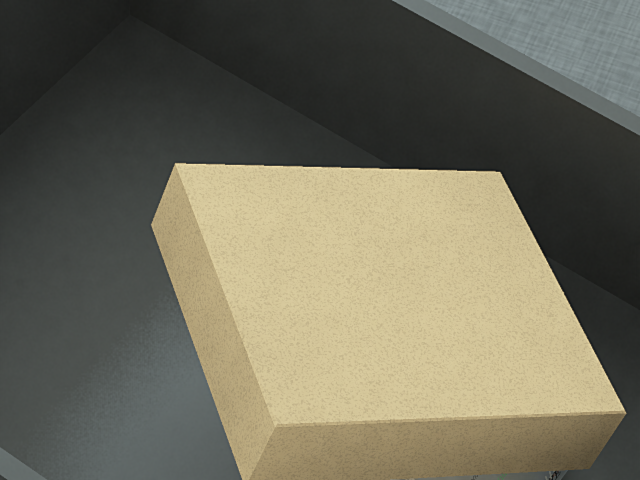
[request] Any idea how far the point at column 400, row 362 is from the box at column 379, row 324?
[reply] 20 mm
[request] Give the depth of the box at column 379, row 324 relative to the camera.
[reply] 784 mm
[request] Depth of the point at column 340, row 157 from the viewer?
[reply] 998 mm
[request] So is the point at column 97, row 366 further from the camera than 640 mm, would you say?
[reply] yes
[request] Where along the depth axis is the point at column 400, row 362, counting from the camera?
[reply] 772 mm
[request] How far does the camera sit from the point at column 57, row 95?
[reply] 1018 mm
